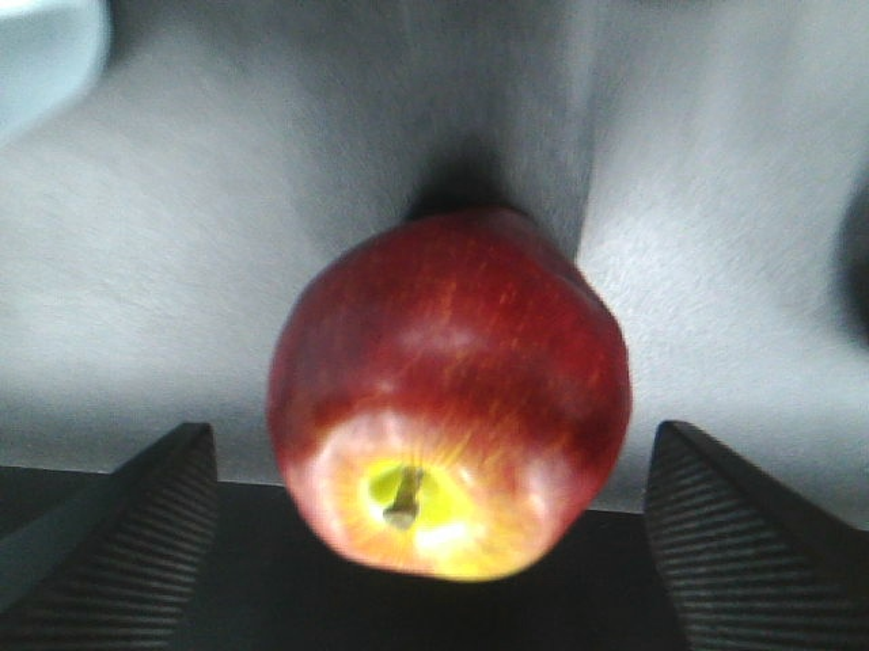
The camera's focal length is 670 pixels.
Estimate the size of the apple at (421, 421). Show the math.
Actual span ≈ 7.3 cm
Endpoints: (301, 515), (591, 290)
Span in pixels = √((591 − 301)² + (515 − 290)²) = 367 px
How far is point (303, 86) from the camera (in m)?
0.173
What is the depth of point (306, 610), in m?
0.194
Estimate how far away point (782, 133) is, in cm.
16.3
